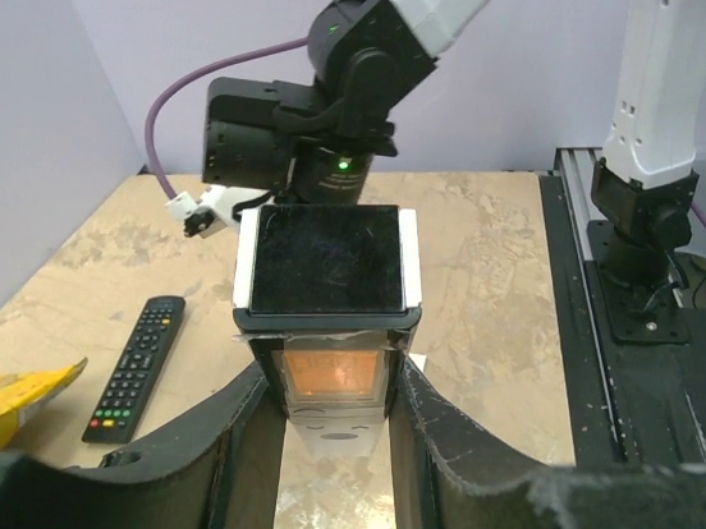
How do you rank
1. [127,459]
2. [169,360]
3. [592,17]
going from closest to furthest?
[127,459], [169,360], [592,17]

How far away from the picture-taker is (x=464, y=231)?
26.06 inches

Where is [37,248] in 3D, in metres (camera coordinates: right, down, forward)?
(-0.455, -0.023, 0.727)

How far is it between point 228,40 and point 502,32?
400 millimetres

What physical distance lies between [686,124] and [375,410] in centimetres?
41.9

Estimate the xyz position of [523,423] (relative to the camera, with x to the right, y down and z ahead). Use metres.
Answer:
(0.154, 0.144, 0.440)

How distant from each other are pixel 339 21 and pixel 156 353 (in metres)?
0.392

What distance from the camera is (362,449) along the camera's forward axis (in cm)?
16.7

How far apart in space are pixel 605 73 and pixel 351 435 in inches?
28.04

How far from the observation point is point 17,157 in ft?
2.281

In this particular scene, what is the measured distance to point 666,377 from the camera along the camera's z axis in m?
0.449

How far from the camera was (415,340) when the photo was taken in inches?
20.92

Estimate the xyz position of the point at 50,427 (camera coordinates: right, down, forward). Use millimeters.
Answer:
(-309, 166, 506)

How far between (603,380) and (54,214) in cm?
76.8

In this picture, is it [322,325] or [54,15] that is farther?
[54,15]

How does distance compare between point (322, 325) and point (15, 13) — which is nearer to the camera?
point (322, 325)

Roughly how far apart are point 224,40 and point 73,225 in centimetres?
37.0

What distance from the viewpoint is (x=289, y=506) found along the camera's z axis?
41.1cm

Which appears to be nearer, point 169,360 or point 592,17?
point 169,360

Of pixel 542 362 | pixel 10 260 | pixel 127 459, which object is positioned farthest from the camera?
pixel 10 260

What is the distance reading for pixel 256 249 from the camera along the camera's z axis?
8.3 centimetres

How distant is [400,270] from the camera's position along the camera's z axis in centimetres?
7.9

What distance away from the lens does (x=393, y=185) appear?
0.769 meters
